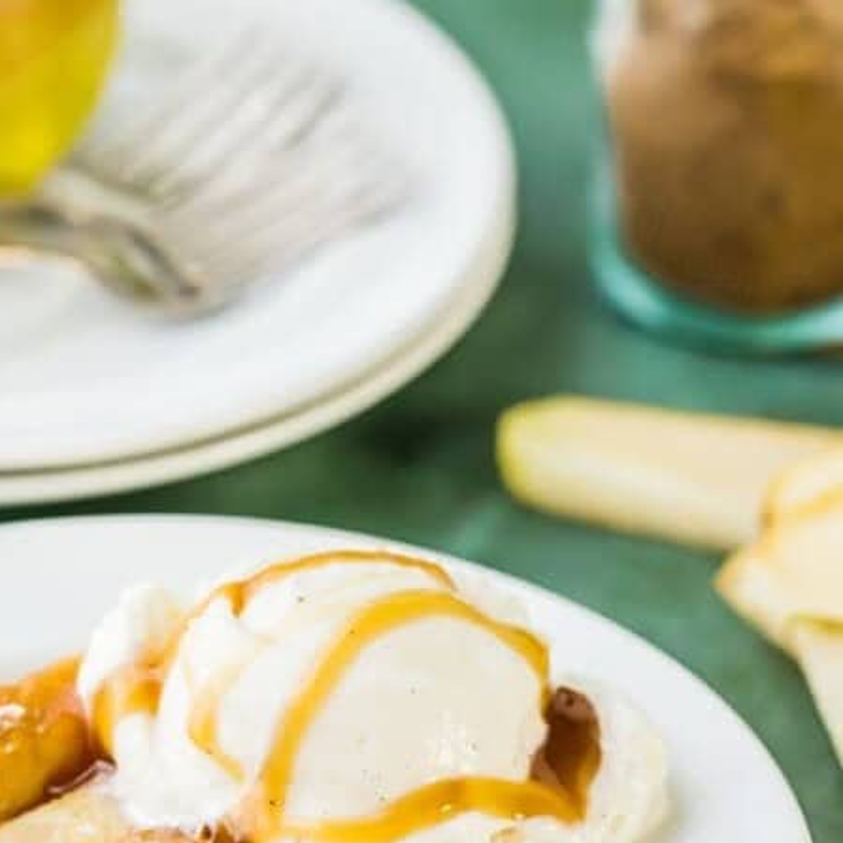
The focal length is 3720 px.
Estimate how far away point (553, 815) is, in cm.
48.2
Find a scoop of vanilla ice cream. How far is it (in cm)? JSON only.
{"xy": [351, 732], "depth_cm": 48.0}
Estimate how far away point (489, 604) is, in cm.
50.0
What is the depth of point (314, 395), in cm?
58.9
